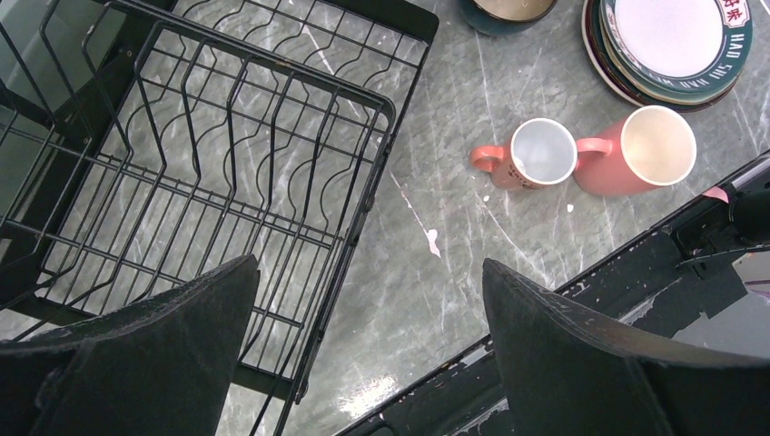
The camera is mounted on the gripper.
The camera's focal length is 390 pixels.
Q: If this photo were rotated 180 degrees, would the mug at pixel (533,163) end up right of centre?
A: no
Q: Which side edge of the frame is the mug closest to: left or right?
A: right
